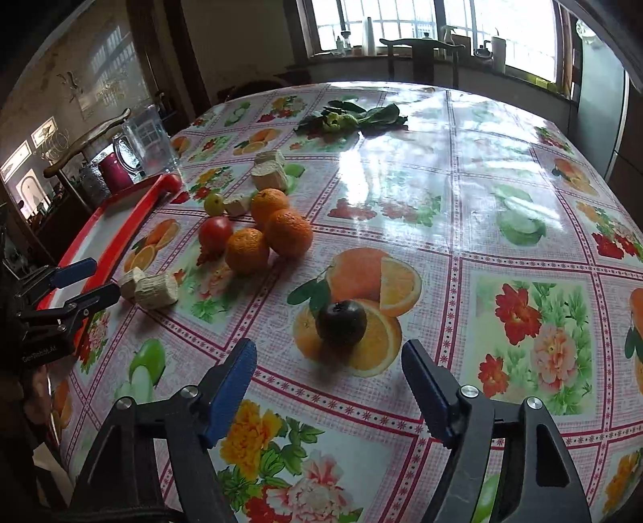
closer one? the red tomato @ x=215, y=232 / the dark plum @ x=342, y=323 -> The dark plum is closest.
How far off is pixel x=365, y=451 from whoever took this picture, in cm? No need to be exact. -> That's 10 cm.
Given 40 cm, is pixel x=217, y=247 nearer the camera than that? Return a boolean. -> true
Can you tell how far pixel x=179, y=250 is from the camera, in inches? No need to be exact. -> Its depth is about 9 in.
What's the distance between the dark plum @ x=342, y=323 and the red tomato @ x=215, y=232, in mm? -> They're about 132 mm apart.
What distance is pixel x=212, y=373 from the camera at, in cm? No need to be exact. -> About 8 cm.
